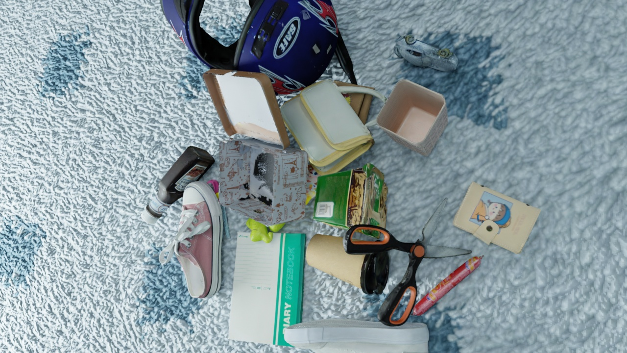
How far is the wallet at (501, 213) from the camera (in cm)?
73.8
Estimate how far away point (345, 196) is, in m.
0.736
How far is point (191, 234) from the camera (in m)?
0.857
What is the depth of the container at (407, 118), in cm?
77.3
